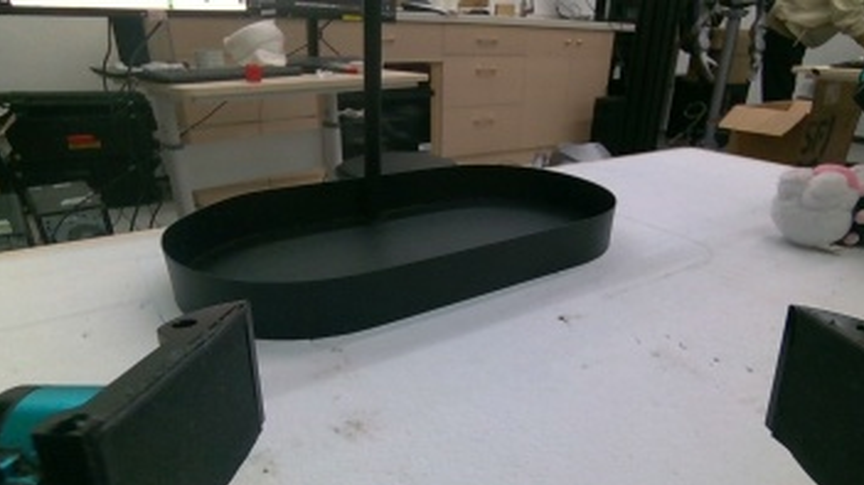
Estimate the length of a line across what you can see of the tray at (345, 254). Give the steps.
Real size ≈ 25.5 cm
Edges: (172, 280), (611, 220)
Apparent size = √((611 − 172)² + (280 − 220)²) = 443 px
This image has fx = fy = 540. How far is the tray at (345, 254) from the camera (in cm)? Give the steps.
Distance from the camera = focal length × real size ÷ apparent size = 540 × 25.5 ÷ 443 = 31.1 cm
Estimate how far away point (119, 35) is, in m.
1.446
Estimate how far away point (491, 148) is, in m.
3.161
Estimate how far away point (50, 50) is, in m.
2.422
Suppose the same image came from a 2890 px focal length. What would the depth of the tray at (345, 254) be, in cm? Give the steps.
Distance from the camera = focal length × real size ÷ apparent size = 2890 × 25.5 ÷ 443 = 166.4 cm
